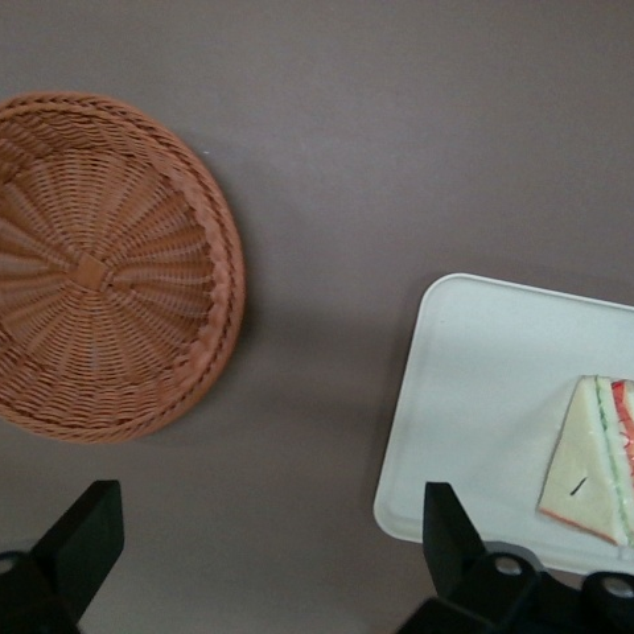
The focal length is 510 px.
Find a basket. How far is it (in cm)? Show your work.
Location: (75, 264)
Opposite edges: (75, 94), (75, 440)
Size in the image = 440 − 94 = 346 px
Real size ≈ 28.8 cm
Depth = focal length × real size ÷ size in the image = 510 × 28.8 ÷ 346 = 42.5 cm
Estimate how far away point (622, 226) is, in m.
0.446
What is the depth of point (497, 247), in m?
0.455
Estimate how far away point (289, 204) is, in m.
0.457
